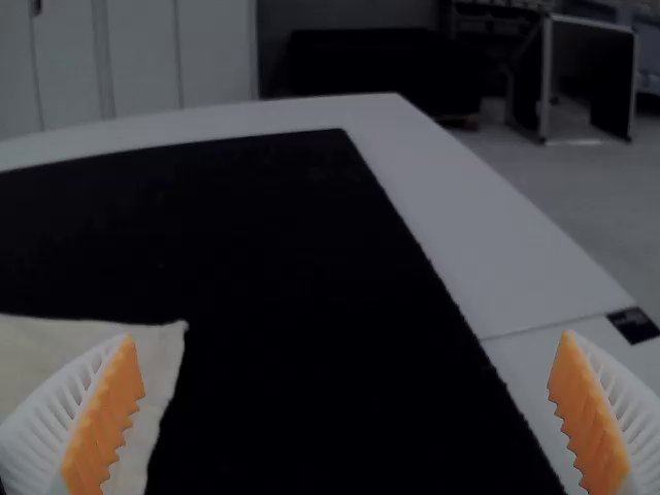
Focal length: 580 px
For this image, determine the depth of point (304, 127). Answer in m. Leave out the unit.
0.926
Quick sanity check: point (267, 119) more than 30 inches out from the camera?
Yes
